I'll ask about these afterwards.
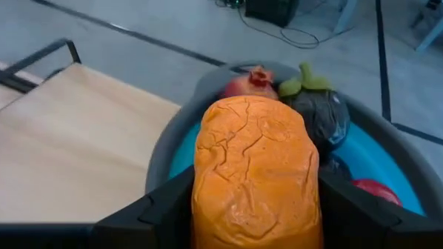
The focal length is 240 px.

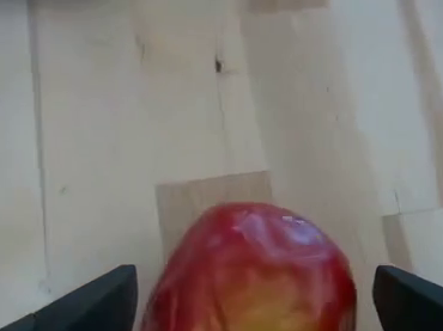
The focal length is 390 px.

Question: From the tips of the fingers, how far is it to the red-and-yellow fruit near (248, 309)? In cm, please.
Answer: 1.4 cm.

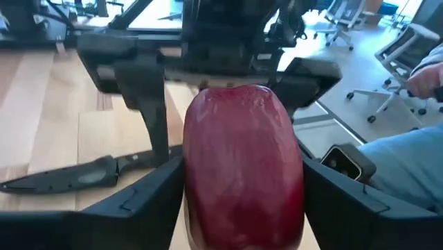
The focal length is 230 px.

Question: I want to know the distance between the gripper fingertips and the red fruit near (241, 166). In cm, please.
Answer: 2.8 cm.

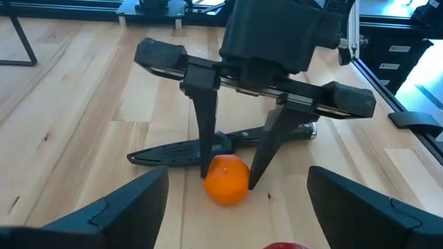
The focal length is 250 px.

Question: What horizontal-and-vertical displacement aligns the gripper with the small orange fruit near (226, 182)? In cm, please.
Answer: Left 0.5 cm; down 4.8 cm.

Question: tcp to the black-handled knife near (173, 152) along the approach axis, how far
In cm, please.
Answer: 12.2 cm.

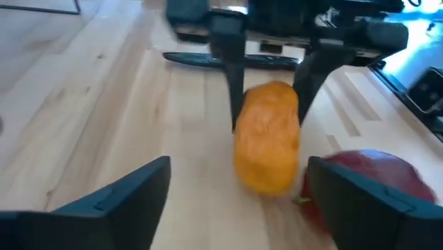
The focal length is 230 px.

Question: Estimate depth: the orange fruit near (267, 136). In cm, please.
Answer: 15.6 cm.

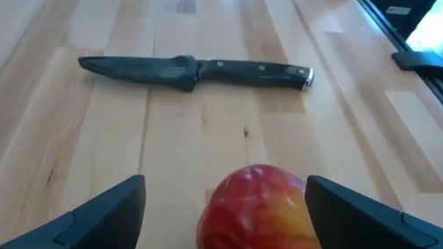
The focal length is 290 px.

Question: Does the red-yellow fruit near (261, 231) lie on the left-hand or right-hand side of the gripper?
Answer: Right.

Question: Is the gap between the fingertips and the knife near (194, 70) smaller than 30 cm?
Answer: Yes.

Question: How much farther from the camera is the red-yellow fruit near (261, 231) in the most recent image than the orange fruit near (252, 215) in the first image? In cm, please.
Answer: 4.2 cm.

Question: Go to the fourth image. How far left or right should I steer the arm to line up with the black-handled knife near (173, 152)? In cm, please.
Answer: Left 5.4 cm.

